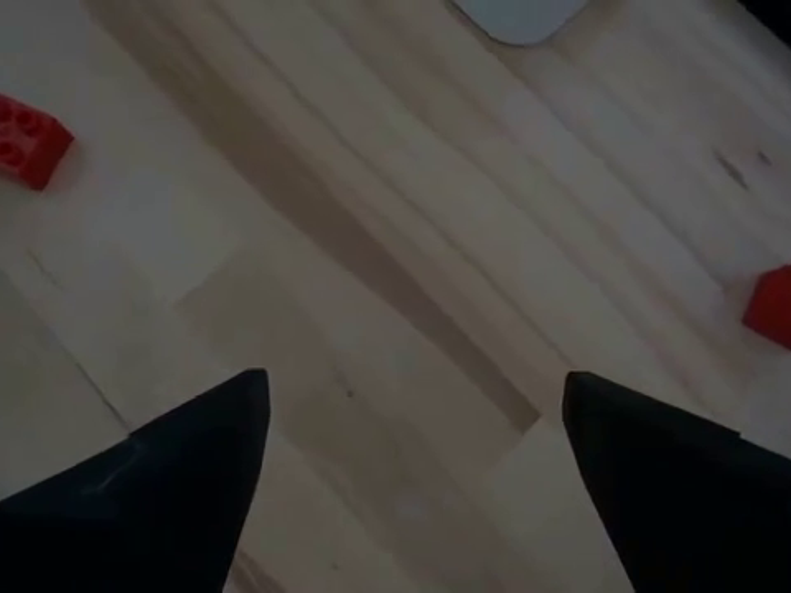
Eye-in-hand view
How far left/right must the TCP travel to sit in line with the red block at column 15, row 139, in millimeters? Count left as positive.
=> 170
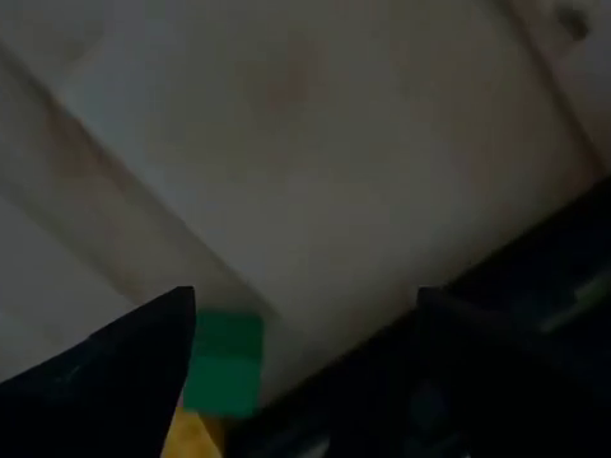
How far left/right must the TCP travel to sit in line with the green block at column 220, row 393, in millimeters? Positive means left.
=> 31
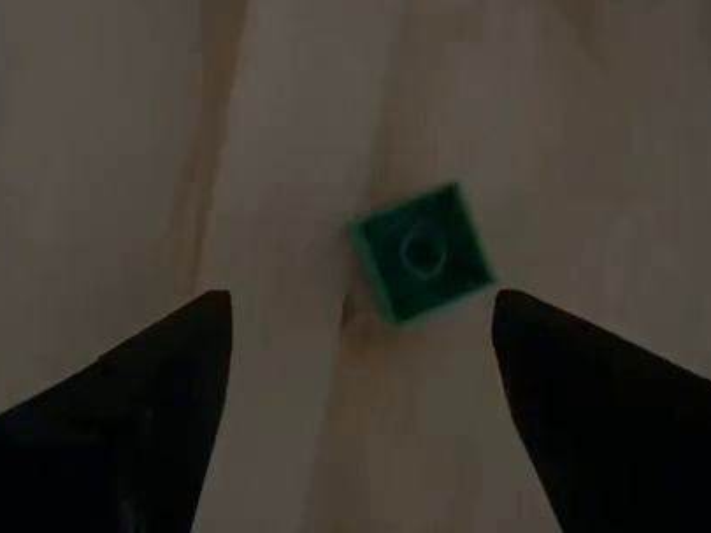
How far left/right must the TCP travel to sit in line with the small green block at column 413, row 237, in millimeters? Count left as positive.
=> -16
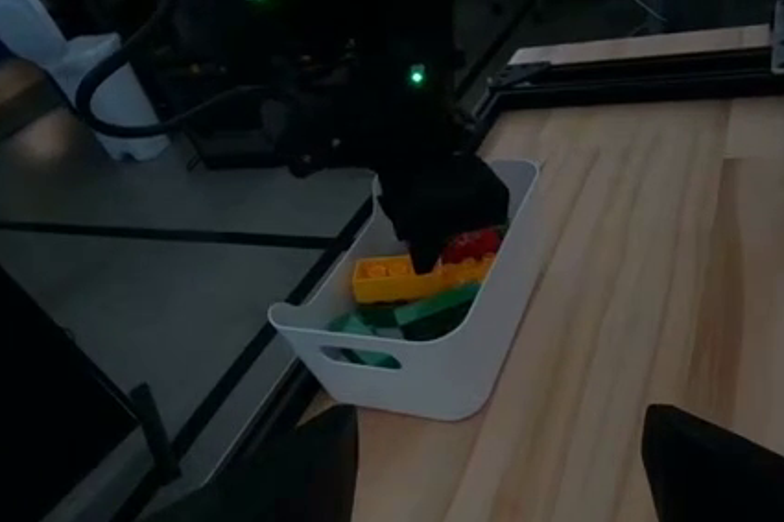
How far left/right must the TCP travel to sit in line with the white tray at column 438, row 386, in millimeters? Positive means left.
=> 22
